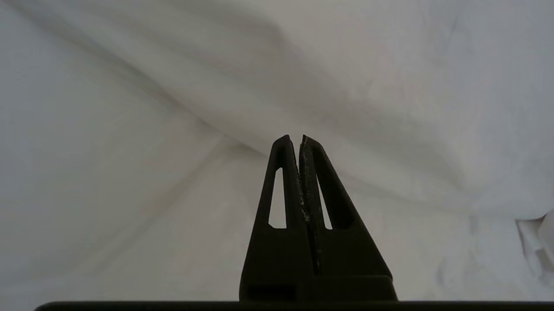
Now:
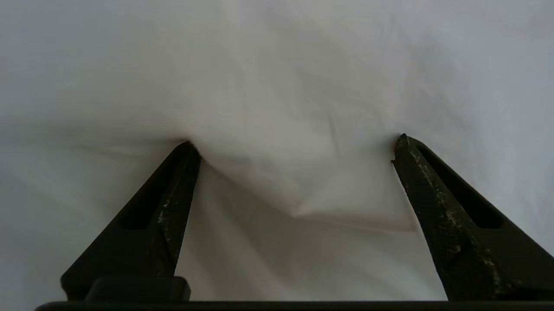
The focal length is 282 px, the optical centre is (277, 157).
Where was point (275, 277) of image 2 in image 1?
[205, 63]
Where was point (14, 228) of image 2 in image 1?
[43, 19]
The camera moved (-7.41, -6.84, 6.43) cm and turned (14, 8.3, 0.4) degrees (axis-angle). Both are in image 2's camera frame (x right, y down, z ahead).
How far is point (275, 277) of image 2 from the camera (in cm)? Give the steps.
Same point in image 1: (205, 63)
Lens distortion: small
With the camera's turn undone = (205, 63) rotated by (-14, -8.3, -0.4) degrees = (164, 133)
Disparity in y = 133 - 277 = -144 px
Pixels from centre = 133 - 157 = -24 px
Depth = (focal length · move down - pixels from centre · move ahead) / disparity = (282 · (-6.84) - (-24) · 6.43) / (-144) = (-1928.88 - (-154.32)) / (-144) = -1774.56 / (-144) = 12.3 cm
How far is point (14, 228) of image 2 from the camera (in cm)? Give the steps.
Same point in image 1: (43, 19)
Lens distortion: small
With the camera's turn undone = (43, 19) rotated by (-14, -8.3, -0.4) degrees = (-10, 86)
Disparity in y = 86 - 228 = -142 px
Pixels from centre = 86 - 157 = -71 px
Depth = (focal length · move down - pixels from centre · move ahead) / disparity = (282 · (-6.84) - (-71) · 6.43) / (-142) = (-1928.88 - (-456.53)) / (-142) = -1472.35 / (-142) = 10.4 cm
